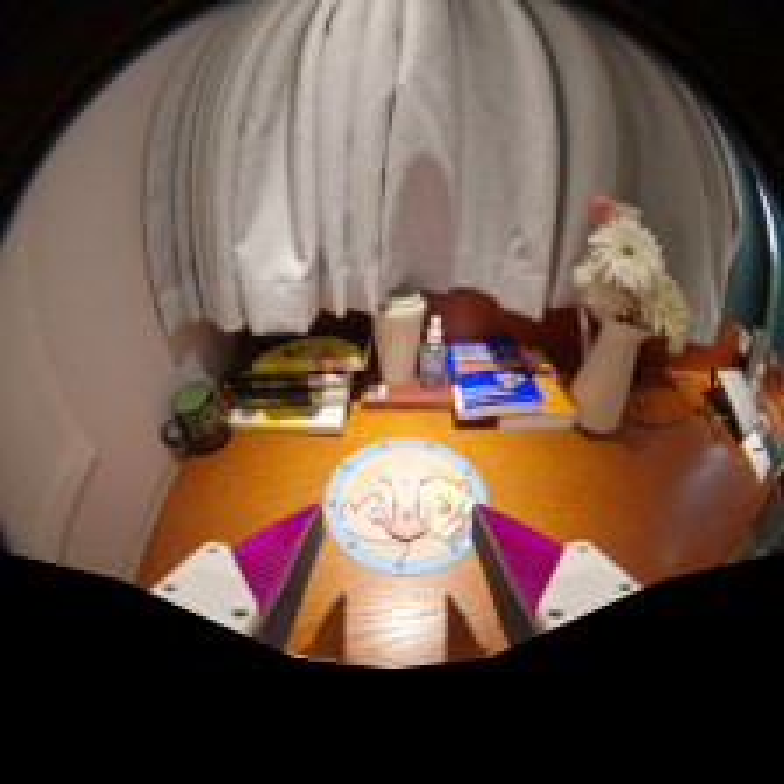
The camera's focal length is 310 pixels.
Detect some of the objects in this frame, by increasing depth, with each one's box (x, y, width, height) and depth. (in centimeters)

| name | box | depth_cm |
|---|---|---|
| white flower | [588, 217, 77, 77] | 27.0 |
| white flower | [574, 262, 63, 56] | 33.6 |
| round cartoon placemat | [326, 438, 160, 136] | 35.3 |
| dark green mug | [161, 382, 70, 73] | 41.6 |
| white vase | [570, 318, 81, 116] | 43.4 |
| white tumbler cup | [374, 287, 53, 98] | 46.0 |
| yellow book | [497, 346, 81, 84] | 46.8 |
| yellow book | [228, 406, 118, 28] | 49.3 |
| clear spray bottle | [420, 315, 24, 77] | 49.4 |
| black book | [224, 371, 130, 25] | 50.0 |
| black book | [228, 388, 122, 22] | 50.3 |
| blue book | [448, 336, 94, 84] | 52.2 |
| black book | [228, 318, 143, 67] | 53.1 |
| red book | [360, 371, 92, 39] | 54.0 |

